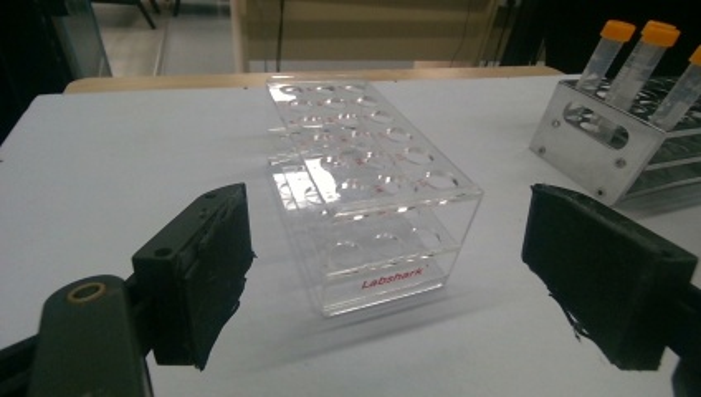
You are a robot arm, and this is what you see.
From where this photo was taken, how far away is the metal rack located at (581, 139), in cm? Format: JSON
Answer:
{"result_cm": 32.1}
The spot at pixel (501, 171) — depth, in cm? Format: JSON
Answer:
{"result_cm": 33.4}
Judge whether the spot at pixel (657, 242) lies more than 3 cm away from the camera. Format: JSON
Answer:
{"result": true}
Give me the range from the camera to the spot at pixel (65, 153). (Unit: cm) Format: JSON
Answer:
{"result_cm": 28.5}
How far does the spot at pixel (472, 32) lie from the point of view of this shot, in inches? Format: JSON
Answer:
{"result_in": 67.0}
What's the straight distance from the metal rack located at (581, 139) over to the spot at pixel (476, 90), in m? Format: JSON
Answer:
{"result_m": 0.206}
